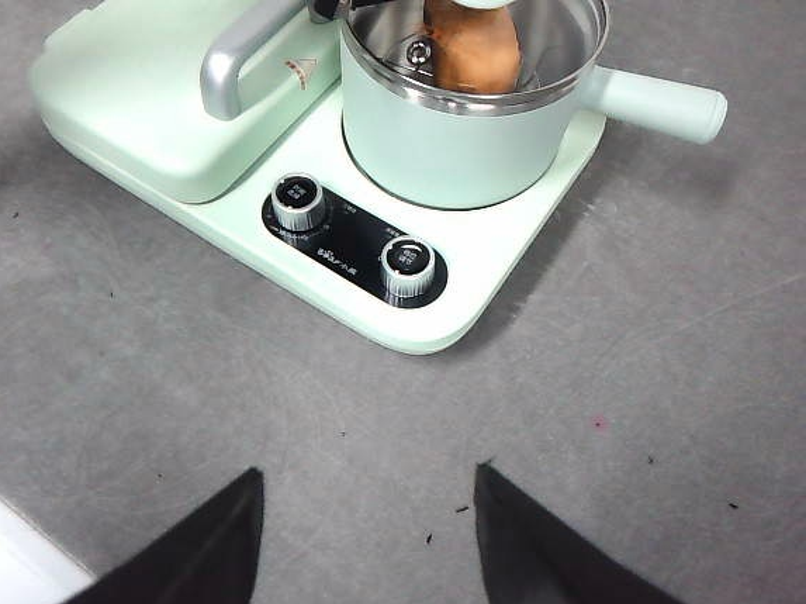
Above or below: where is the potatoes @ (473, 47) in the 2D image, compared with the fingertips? above
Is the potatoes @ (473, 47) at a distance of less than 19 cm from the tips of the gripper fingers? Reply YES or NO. NO
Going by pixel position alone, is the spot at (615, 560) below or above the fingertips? below
